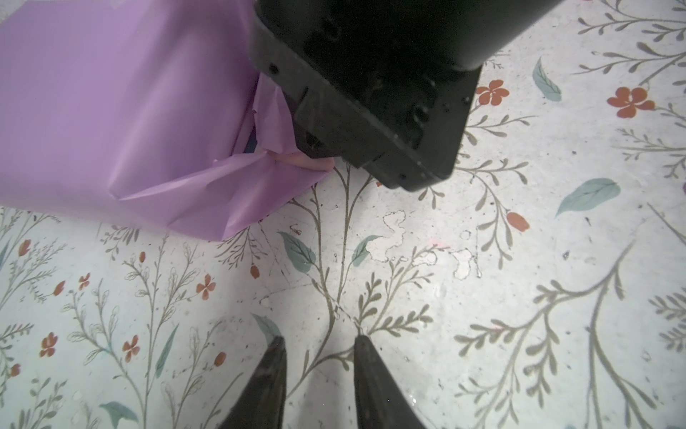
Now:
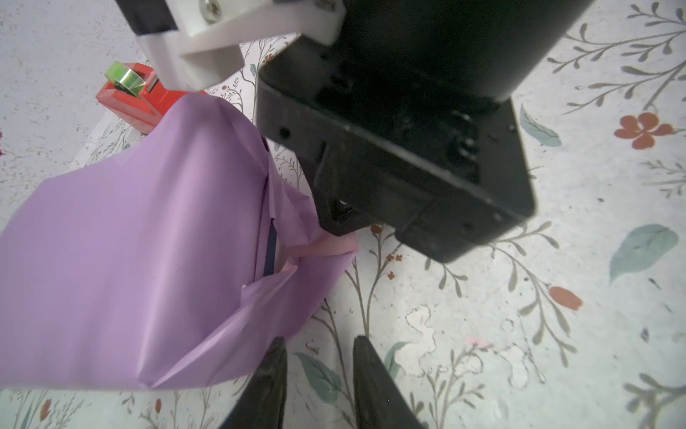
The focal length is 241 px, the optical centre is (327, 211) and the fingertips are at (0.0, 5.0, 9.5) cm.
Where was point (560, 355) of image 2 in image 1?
[499, 261]
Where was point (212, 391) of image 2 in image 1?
[196, 251]
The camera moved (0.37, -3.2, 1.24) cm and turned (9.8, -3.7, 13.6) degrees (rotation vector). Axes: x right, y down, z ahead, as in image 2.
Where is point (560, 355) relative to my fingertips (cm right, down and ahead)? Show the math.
Same point in image 1: (499, 261)
Lens distortion: small
Without the rotation = (499, 261) rotated by (-9.8, 3.7, -13.6) degrees = (544, 261)
Shift in y = 261 - 355 = -94 px
Pixels from centre = 261 - 211 = 50 px
Depth = (focal length · move down - pixels from centre · move ahead) / shift = (241 · (-3.2) - 50 · 1.24) / (-94) = (-771.2 - 62) / (-94) = -833.2 / (-94) = 8.9 cm
Right of the camera ≈ 8.7 cm
Down from the camera ≈ 5.0 cm
From the fingertips = (right, down, depth) - fingertips = (8.7, 5.0, 8.9) - (0.0, 5.0, 9.5) = (8.7, 0.0, -0.6) cm
Between the fingers? no
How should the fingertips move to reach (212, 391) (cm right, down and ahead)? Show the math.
Same point in image 1: (196, 251)
Lens distortion: small, but non-square pixels can throw off triangulation
Depth by eye ≈ 14.9 cm
Right of the camera ≈ -7.1 cm
Down from the camera ≈ 10.4 cm
From the fingertips = (right, down, depth) - fingertips = (-7.1, 10.4, 14.9) - (0.0, 5.0, 9.5) = (-7.1, 5.4, 5.4) cm
Between the fingers? no
